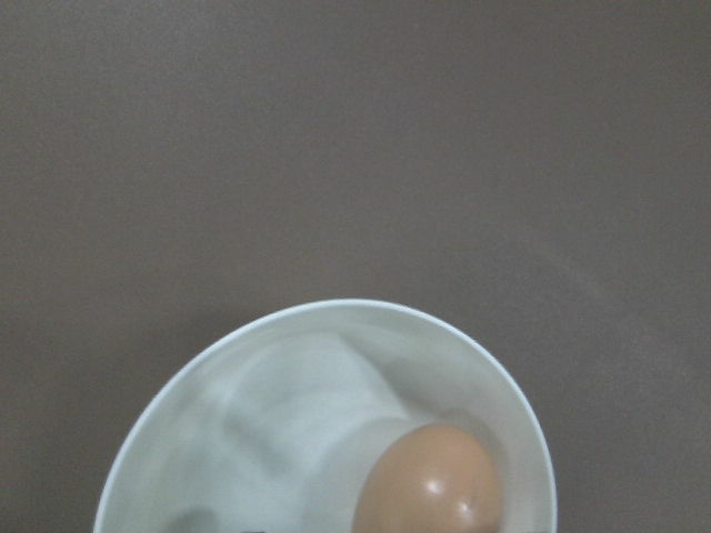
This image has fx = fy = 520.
Query: Does the egg at pixel (429,484) lie farther from the camera than the point at (507,54)? Reply YES or NO.
Result: NO
